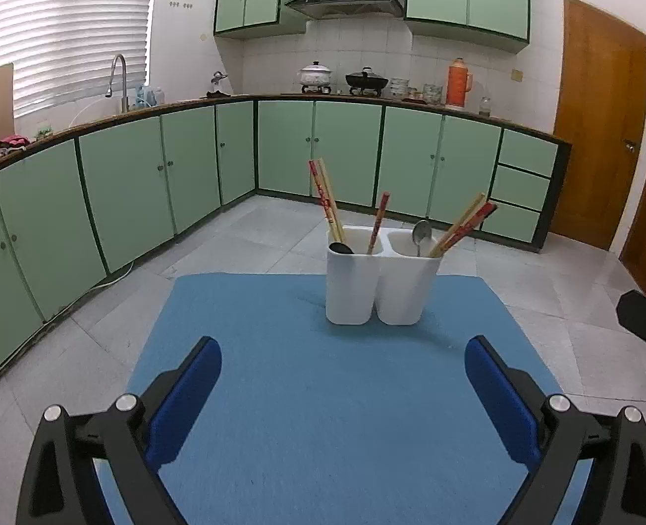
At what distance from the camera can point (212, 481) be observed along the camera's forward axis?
22.6 cm

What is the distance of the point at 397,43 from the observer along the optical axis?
182.7cm

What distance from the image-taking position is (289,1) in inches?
60.87

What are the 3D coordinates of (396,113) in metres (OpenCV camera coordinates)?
(0.432, -0.901, 1.642)

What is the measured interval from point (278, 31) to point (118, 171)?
1780 mm

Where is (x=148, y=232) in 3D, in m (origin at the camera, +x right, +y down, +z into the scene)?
(-0.926, -0.153, 1.418)

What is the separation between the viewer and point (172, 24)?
1.484 meters

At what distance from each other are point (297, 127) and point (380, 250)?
182.2 centimetres

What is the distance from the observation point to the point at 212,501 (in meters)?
0.207

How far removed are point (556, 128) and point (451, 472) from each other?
245.9cm

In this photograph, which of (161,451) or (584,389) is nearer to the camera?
(161,451)

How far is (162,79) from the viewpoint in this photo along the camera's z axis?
1.652 meters

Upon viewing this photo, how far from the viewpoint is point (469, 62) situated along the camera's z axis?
169.0 cm

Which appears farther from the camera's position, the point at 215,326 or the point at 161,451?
the point at 215,326

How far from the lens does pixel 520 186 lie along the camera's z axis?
1531 mm

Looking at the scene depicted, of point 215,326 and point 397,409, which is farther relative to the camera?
point 215,326

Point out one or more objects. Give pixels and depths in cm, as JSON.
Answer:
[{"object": "blue mat", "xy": [332, 428], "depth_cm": 28.9}, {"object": "metal spoon", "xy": [422, 234], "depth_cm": 41.1}, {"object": "grey tiled floor", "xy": [242, 250], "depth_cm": 160.6}, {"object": "orange flask", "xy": [458, 84], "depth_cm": 145.8}, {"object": "white two-compartment utensil holder", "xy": [385, 280], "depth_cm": 39.0}, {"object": "dark spoon", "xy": [342, 247], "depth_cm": 36.8}]

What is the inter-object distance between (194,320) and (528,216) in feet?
6.321
